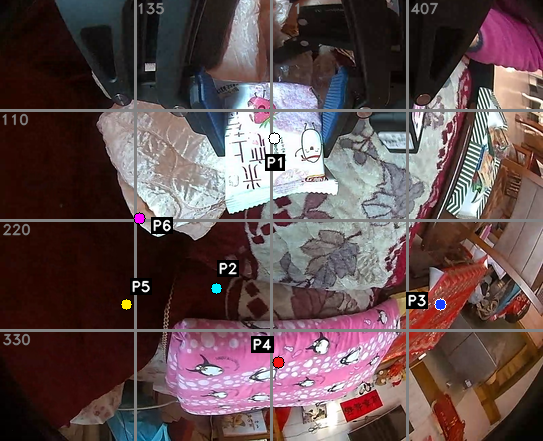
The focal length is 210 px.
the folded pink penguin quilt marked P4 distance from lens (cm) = 27.5
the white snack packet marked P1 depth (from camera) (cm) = 10.3
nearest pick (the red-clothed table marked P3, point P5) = point P5
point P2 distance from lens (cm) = 31.7
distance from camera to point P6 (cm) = 12.1
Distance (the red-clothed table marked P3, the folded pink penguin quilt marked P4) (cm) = 100.6
